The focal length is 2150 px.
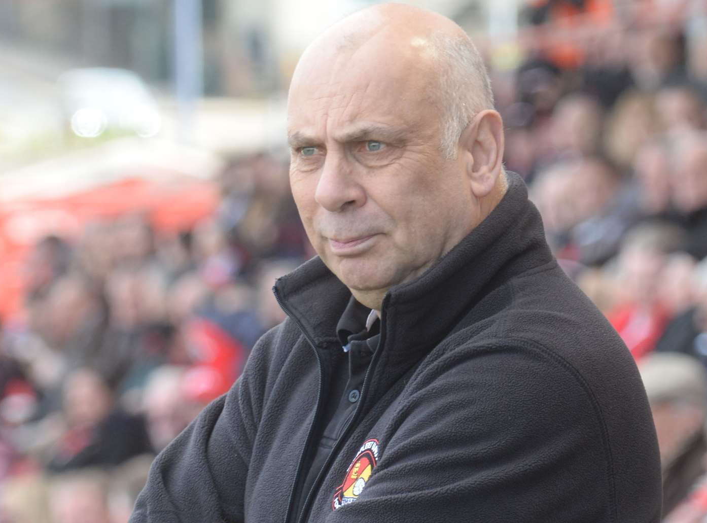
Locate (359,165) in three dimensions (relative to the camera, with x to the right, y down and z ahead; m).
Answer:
(0.01, -0.14, 3.24)

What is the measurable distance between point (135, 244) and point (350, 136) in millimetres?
14284

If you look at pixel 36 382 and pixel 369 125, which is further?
pixel 36 382

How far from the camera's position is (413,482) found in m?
2.75

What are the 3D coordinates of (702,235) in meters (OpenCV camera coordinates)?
(1.61, -0.12, 9.93)

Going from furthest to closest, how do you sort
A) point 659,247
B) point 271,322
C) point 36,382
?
point 36,382 > point 271,322 > point 659,247

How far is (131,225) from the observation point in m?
18.1

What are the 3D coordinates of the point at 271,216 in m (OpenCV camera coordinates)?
(-0.57, -0.31, 14.78)

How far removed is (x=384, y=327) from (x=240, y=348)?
896 cm

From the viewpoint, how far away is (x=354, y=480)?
3.04 metres

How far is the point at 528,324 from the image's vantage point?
288 centimetres

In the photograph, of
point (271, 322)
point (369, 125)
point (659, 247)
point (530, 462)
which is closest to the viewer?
point (530, 462)

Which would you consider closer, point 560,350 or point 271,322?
point 560,350

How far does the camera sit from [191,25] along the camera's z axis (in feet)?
97.8

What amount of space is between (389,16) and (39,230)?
58.8 ft

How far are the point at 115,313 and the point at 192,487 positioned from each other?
39.7ft

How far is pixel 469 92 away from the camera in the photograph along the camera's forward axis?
10.7 ft

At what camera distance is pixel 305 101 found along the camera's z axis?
3301 mm

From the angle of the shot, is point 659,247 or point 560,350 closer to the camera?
point 560,350

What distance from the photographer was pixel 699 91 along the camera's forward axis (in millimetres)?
13208

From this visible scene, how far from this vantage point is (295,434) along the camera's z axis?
11.1 ft

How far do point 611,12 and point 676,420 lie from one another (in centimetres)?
1070

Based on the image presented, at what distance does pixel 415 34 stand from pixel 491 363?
0.61m
